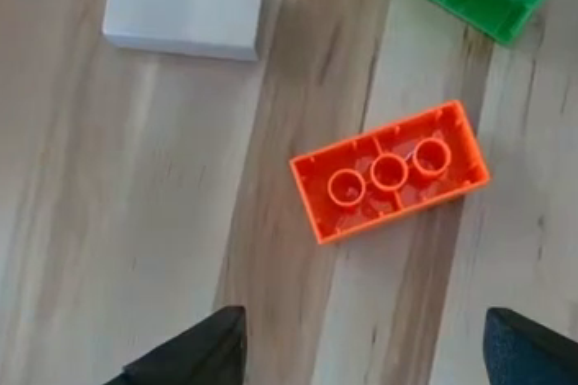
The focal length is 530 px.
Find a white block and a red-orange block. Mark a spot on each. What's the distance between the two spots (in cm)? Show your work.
White block: pixel (179, 10), depth ≈ 20.2 cm
Red-orange block: pixel (408, 166), depth ≈ 18.8 cm
Gap in the image plane ≈ 10.5 cm
Depth gap = 20.2 − 18.8 = 1.4 cm
Distance = √(gap in the image plane² + depth gap²) = √(10.5² + 1.4²) = 10.6 cm
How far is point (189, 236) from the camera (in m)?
0.209
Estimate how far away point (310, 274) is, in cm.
20.6
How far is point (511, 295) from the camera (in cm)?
20.2
